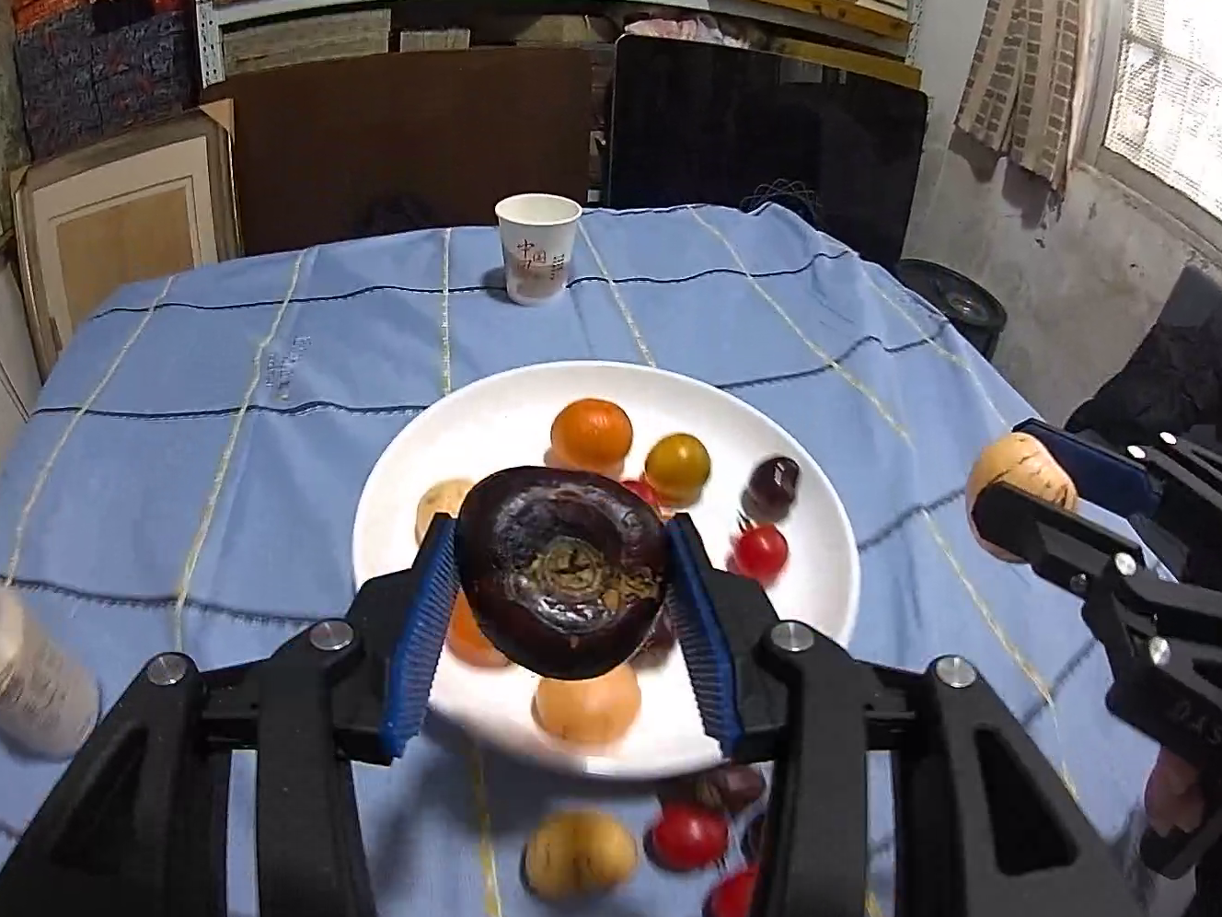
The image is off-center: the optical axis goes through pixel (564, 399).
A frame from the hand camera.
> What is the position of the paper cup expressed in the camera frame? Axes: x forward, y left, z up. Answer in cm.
43.8, 1.6, 13.1
